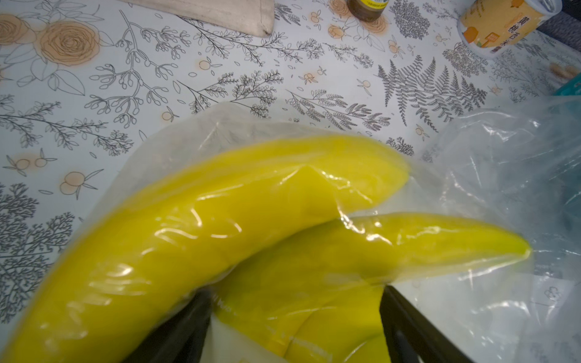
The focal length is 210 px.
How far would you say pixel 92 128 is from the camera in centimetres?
14.9

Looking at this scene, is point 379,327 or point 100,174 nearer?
point 379,327

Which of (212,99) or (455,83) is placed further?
(455,83)

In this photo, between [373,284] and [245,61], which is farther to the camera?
[245,61]

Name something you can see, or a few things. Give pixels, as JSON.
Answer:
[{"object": "banana", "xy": [250, 204]}]

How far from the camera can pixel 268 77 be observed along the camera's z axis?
0.630 ft

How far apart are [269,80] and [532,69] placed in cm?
39.4

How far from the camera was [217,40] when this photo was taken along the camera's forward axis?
0.189 meters

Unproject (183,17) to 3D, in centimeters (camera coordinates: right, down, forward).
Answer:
(-9.7, -13.9, 18.7)

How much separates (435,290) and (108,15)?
0.351 m

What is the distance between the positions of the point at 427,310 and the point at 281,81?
226mm

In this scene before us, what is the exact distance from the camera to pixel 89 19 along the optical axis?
16.7 cm

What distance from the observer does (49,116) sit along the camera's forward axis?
0.144 m

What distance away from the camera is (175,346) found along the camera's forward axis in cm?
6.9

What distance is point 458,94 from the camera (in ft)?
0.809

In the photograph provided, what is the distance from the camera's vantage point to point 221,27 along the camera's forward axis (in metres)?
0.194

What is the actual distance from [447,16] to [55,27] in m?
0.429

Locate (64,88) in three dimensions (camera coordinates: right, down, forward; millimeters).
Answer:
(-164, -63, 151)
